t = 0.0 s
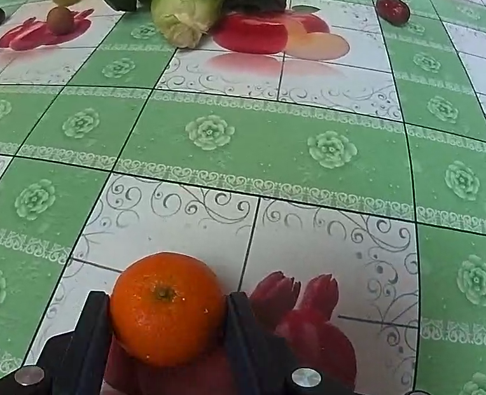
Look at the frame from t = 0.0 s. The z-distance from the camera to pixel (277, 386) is 79 mm.
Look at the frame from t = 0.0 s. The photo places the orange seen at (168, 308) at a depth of 102 mm.
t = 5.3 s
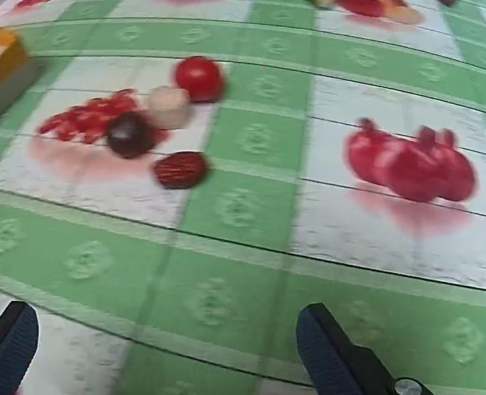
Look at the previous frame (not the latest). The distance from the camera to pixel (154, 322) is 100 mm.
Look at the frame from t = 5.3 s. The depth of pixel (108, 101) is 254 mm.
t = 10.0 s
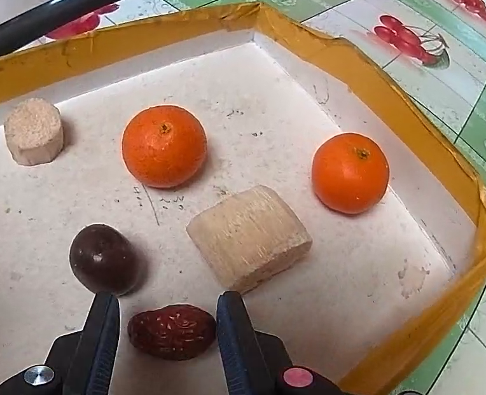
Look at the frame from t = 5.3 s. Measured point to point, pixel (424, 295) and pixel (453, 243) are 37 mm apart.
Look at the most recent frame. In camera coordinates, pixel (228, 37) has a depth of 222 mm.
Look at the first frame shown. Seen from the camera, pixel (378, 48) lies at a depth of 235 mm.
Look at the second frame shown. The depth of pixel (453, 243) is 190 mm.
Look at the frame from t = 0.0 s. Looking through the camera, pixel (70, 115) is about 194 mm away.
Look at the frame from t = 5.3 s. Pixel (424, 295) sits 174 mm from the camera.
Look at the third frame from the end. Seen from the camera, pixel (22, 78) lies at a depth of 222 mm.
